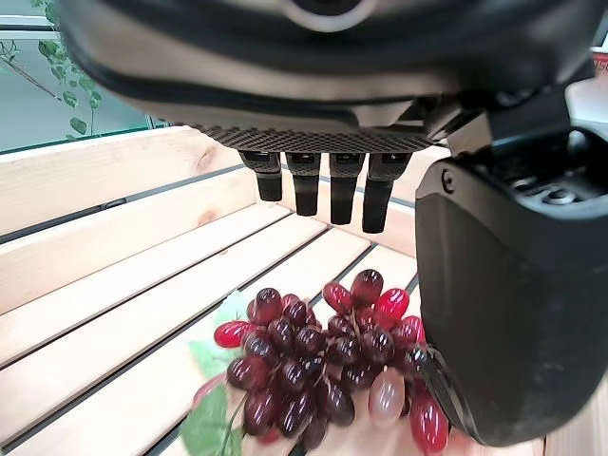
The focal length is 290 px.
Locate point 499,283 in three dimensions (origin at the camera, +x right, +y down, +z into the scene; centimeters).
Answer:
(3.9, 1.0, 6.3)

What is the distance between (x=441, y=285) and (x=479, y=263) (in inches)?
0.63

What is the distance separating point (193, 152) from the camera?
13.43 inches

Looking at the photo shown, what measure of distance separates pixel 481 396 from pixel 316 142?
0.270ft

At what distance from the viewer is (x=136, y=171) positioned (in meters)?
0.297

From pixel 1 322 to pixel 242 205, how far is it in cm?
25.9

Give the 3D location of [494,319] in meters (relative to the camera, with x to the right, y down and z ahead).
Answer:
(0.041, 0.019, 0.067)

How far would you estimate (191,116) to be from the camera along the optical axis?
0.208 feet

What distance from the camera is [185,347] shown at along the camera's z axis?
0.215 meters

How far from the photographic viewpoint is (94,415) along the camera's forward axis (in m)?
0.172

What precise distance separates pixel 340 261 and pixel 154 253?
0.652ft

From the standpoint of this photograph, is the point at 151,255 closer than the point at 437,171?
No

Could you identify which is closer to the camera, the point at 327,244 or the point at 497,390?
the point at 497,390

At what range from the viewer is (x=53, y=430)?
162 mm

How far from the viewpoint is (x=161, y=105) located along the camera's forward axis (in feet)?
0.194

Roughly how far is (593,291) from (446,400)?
0.062m

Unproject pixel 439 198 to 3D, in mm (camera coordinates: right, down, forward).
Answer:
(30, -10, 73)

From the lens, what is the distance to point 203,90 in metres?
0.056

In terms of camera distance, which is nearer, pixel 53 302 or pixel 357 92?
pixel 357 92

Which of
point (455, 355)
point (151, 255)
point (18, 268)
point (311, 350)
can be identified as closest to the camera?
point (455, 355)

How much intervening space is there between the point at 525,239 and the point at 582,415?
0.186 metres

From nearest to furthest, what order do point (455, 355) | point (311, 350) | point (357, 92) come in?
point (357, 92) → point (455, 355) → point (311, 350)

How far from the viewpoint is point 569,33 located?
1.76 inches
